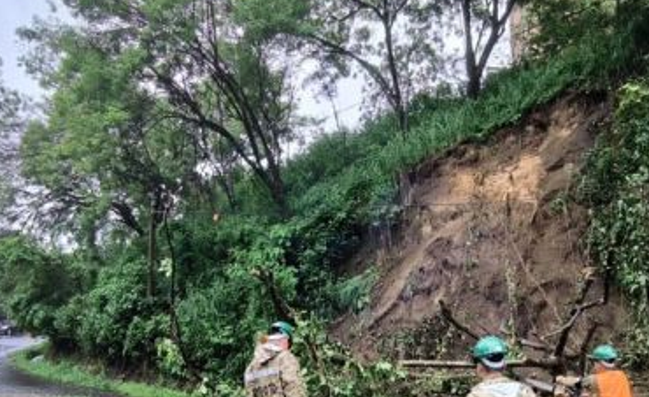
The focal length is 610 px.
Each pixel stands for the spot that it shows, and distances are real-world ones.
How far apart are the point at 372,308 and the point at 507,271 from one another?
9.39 feet

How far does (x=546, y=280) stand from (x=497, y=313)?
0.85 m

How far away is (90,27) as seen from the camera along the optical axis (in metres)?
15.1

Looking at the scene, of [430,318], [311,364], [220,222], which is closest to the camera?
[311,364]

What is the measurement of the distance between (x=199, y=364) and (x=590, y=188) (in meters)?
8.30

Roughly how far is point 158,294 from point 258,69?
6455 mm

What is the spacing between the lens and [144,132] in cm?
1680

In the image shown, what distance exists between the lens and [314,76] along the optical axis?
699 inches

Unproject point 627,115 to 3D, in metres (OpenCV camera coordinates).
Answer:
(4.20, -1.14, 8.58)

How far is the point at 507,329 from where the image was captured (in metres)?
8.42

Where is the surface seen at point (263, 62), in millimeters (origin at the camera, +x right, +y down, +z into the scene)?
(-1620, -3597, 16664)

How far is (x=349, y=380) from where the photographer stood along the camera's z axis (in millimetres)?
6514

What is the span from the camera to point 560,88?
34.8 feet

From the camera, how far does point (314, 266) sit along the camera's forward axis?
12.7m

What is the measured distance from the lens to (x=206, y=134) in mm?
19020

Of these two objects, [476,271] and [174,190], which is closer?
[476,271]

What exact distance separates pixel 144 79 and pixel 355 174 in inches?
238

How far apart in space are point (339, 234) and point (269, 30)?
4.73 meters

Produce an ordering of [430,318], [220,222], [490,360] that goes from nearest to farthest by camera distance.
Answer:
[490,360] → [430,318] → [220,222]

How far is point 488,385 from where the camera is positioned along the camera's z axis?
361 cm

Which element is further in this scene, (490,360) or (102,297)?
(102,297)

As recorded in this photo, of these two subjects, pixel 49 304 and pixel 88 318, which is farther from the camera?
pixel 49 304

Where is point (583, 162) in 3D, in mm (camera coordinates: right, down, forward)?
(3929, -529, 9336)
